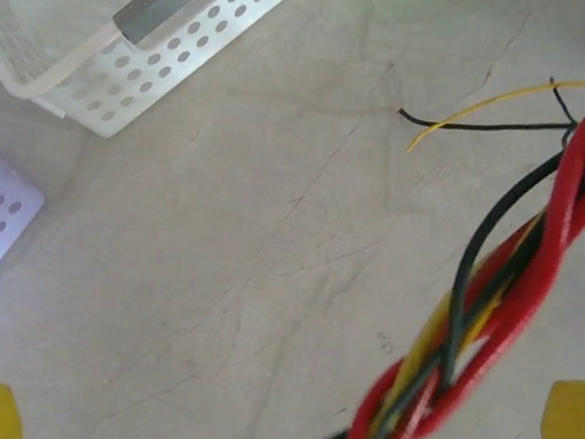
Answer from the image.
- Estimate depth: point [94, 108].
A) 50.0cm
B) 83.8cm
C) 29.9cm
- C
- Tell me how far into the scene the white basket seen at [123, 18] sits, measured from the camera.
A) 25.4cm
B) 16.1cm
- A
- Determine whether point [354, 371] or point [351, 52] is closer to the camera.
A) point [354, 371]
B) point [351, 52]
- A
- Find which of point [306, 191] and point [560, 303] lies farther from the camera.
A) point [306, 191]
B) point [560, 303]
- A
